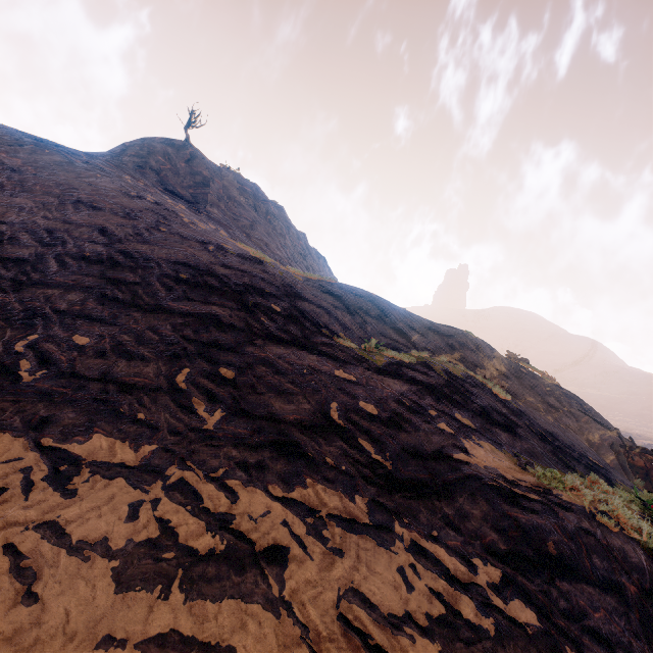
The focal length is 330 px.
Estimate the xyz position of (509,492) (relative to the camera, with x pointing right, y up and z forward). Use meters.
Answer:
(2.87, -2.60, 5.12)

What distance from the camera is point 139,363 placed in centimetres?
637

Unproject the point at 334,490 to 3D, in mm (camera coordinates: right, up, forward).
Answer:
(107, -2286, 4559)

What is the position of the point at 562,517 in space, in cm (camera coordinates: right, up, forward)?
(348, -282, 481)

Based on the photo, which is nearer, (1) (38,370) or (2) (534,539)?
(2) (534,539)

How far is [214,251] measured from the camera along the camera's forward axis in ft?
42.4

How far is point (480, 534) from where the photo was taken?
4.49m

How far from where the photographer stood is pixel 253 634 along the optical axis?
8.64 feet

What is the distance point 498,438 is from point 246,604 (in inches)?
269

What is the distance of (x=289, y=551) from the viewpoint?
3.47 meters

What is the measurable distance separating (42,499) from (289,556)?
8.69 ft

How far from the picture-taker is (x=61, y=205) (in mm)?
12680

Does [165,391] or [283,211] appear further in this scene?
[283,211]

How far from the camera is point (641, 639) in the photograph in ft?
12.7

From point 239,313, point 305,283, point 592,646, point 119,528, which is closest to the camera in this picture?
point 119,528

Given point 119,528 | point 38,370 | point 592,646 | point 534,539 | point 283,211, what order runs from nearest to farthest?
point 119,528 < point 592,646 < point 534,539 < point 38,370 < point 283,211

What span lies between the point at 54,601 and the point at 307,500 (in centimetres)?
256

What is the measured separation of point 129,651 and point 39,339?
6.16 meters

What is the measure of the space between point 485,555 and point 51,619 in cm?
456

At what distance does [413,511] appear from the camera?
464 centimetres

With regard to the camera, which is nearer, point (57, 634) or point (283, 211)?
point (57, 634)

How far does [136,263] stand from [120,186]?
9.91m

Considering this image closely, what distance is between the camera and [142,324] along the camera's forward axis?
24.9 ft
